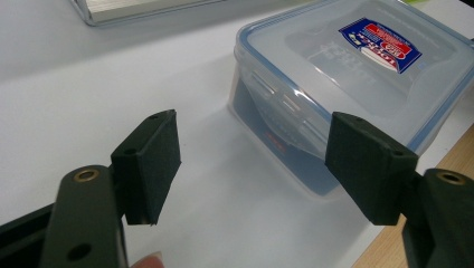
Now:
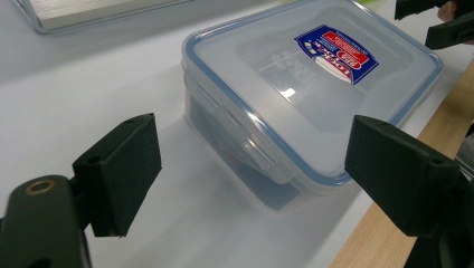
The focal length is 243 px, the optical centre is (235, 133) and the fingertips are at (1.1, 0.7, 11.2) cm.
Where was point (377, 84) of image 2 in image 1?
[422, 73]
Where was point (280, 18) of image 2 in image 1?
[324, 11]
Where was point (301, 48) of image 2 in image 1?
[346, 39]
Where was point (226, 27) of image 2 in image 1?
[274, 20]
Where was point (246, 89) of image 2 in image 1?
[298, 76]
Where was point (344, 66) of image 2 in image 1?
[389, 56]
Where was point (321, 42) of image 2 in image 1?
[364, 34]
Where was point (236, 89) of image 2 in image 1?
[290, 75]
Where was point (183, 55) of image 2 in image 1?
[237, 45]
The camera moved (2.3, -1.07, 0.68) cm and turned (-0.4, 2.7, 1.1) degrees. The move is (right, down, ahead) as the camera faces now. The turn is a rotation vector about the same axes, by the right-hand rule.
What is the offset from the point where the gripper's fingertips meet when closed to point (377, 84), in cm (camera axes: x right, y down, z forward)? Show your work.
Match in image 1: (422, 73)
Lens distortion: small
Without the rotation = (422, 73) rotated by (0.4, -2.7, -1.1) degrees = (404, 70)
Parallax in x = 404 − 377 = 27 px
Pixels from centre = 404 − 235 = 169 px
Depth = (focal length × move right − pixels from centre × move ahead) / parallax = (243 × 2.3 − 169 × 0.68) / 27 = (558.9 − 114.92) / 27 = 443.98 / 27 = 16.4 cm
Right of the camera = (x − centre x) × depth / focal length = (377 − 235) × 16.4 / 243 = 9.6 cm
Down from the camera = (y − centre y) × depth / focal length = (84 − 133) × 16.4 / 243 = -3.3 cm
From the fingertips = (right, down, depth) − fingertips = (9.6, -3.3, 16.4) − (1.1, 0.7, 11.2) = (8.5, -4.0, 5.2) cm
Between the fingers? no
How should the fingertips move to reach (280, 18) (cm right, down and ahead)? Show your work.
Match in image 1: (324, 11)
Lens distortion: small
Without the rotation = (324, 11) rotated by (0.4, -2.7, -1.1) degrees = (309, 9)
Parallax in x = 309 − 280 = 29 px
Pixels from centre = 309 − 235 = 74 px
Depth = (focal length × move right − pixels from centre × move ahead) / parallax = (243 × 2.3 − 74 × 0.68) / 29 = (558.9 − 50.32) / 29 = 508.58 / 29 = 17.5 cm
Right of the camera = (x − centre x) × depth / focal length = (280 − 235) × 17.5 / 243 = 3.2 cm
Down from the camera = (y − centre y) × depth / focal length = (18 − 133) × 17.5 / 243 = -8.3 cm
From the fingertips = (right, down, depth) − fingertips = (3.2, -8.3, 17.5) − (1.1, 0.7, 11.2) = (2.1, -9.0, 6.3) cm
Between the fingers? no
